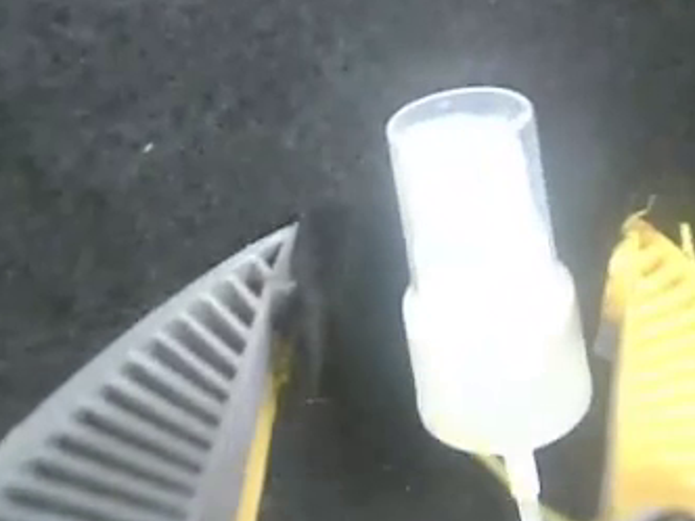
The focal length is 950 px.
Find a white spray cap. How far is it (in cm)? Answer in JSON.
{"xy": [488, 306], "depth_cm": 10.3}
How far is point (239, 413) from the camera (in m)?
0.097
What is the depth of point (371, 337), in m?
0.131
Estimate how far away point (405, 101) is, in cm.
11.6
